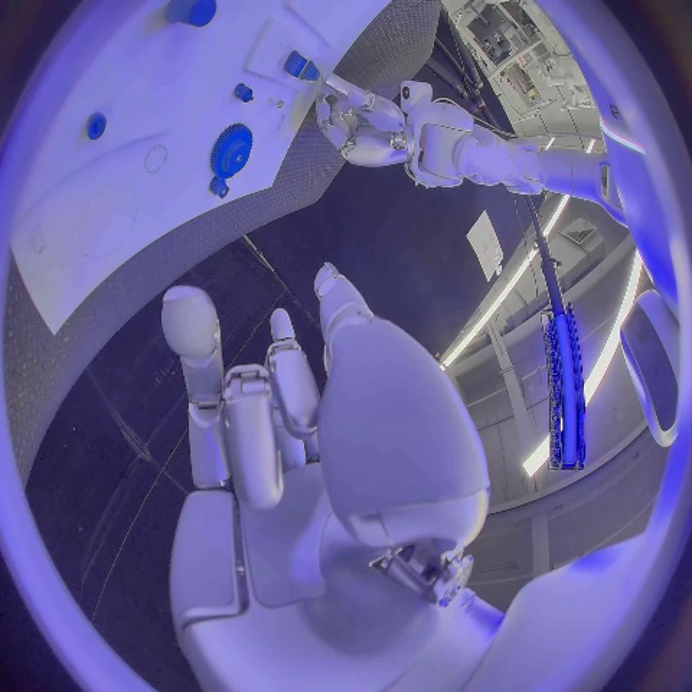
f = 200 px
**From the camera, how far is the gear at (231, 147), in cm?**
15.8 cm

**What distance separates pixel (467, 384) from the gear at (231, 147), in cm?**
293.1 cm

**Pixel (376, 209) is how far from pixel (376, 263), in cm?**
21.3 cm

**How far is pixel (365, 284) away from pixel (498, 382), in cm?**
214.6 cm

